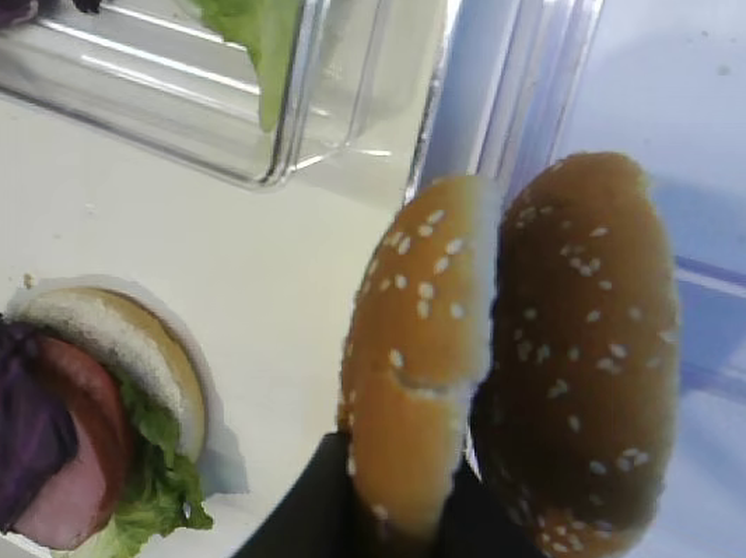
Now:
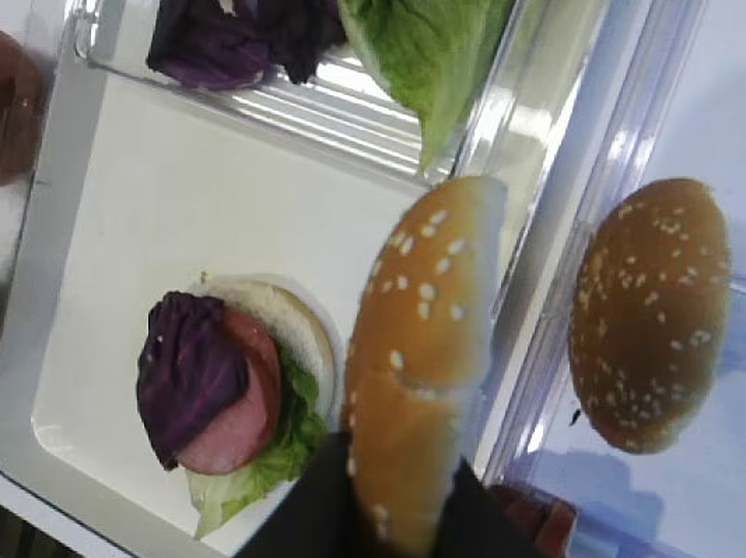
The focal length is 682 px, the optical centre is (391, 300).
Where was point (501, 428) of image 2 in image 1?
hidden
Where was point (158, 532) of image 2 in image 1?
out of view
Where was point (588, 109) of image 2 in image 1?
[485, 29]
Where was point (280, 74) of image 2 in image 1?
[63, 0]
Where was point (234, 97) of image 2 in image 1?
[13, 36]
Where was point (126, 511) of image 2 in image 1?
[1, 554]
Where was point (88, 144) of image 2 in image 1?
out of view
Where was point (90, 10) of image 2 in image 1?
out of view
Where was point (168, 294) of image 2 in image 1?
out of view
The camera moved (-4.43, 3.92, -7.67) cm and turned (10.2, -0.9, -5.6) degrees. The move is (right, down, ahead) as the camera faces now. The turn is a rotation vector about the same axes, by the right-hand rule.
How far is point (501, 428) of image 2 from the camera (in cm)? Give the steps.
Match in image 1: hidden, so can't triangulate
Estimated depth ≈ 29.3 cm
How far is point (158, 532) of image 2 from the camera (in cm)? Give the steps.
Match in image 1: out of view, so can't triangulate
Estimated depth ≈ 36.2 cm
